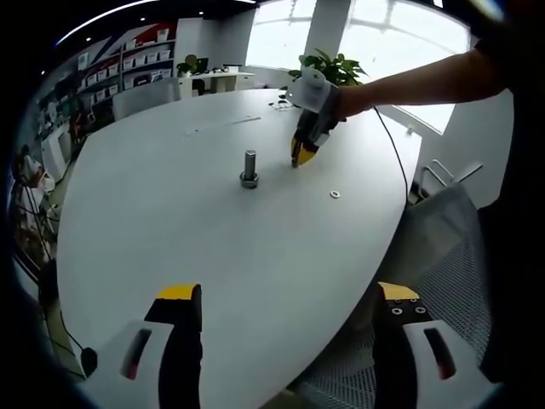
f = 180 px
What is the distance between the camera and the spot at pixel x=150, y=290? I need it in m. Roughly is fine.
0.16
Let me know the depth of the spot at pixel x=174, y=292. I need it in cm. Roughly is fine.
9
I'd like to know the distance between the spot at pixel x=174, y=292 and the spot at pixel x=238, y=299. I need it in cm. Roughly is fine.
11
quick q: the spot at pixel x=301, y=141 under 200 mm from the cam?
no
